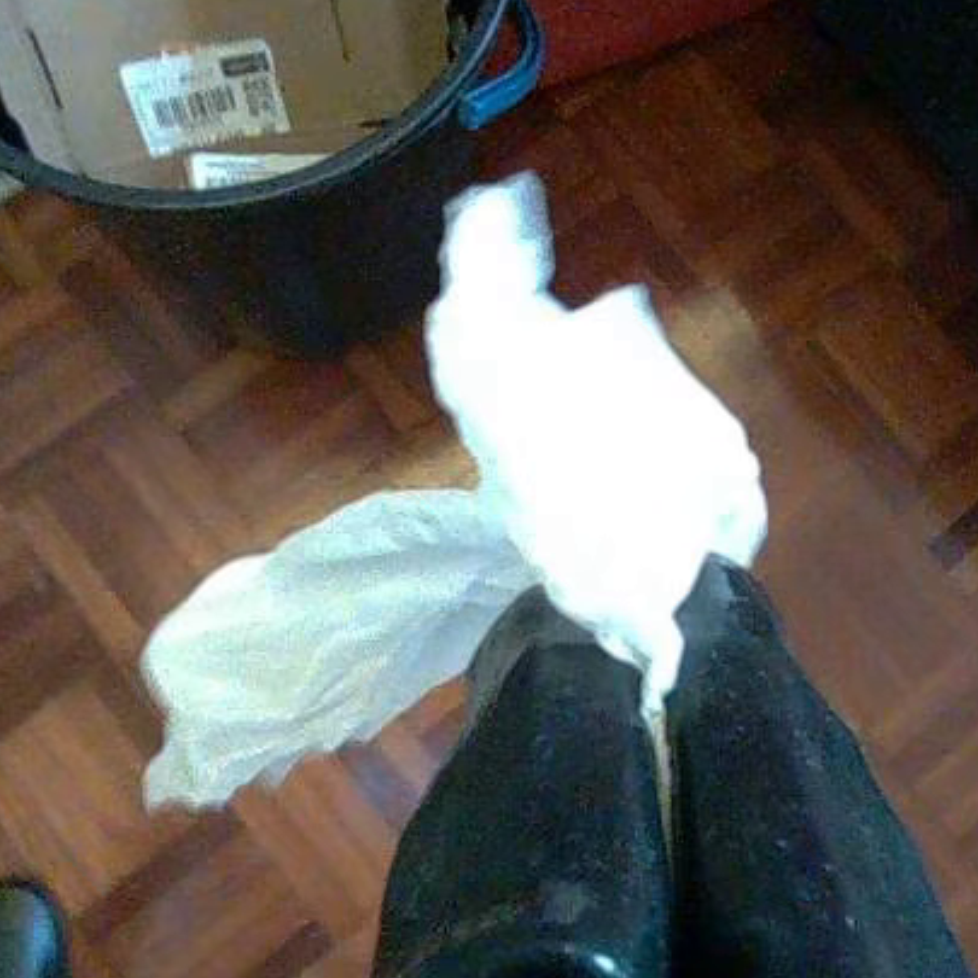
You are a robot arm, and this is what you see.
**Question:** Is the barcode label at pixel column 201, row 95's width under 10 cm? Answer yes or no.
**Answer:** yes

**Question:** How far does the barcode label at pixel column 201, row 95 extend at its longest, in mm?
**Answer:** 82

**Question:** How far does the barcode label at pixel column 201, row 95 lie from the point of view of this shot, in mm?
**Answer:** 576

